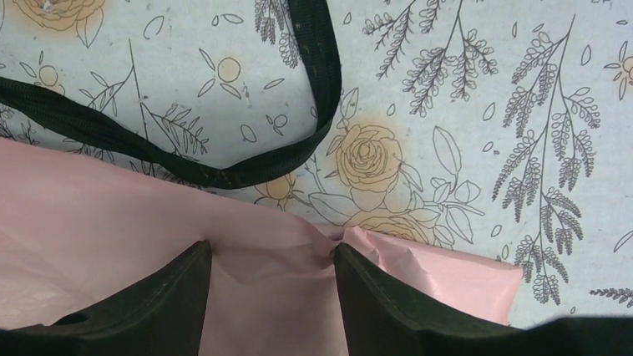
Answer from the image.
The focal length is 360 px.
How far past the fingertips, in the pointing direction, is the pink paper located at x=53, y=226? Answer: 0.005 m
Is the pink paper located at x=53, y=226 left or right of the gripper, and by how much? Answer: left by 0.091 m
